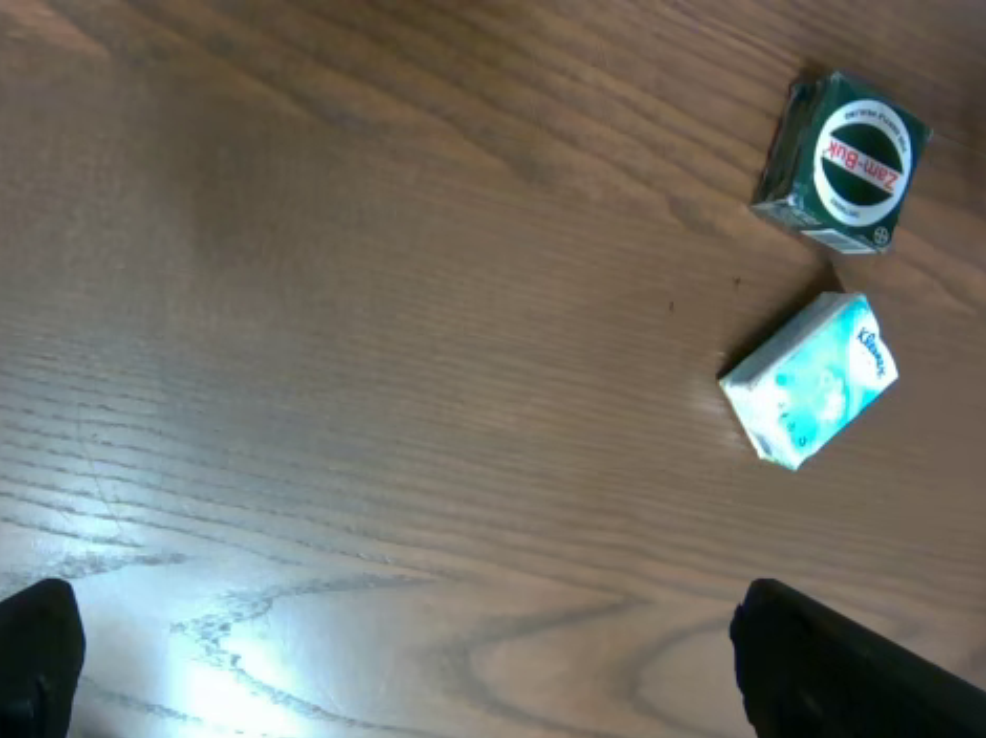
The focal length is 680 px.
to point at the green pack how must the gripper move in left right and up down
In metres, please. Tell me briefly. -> Move 0.201 meters right and 0.031 meters up.
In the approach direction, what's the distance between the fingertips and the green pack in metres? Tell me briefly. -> 0.249 meters.
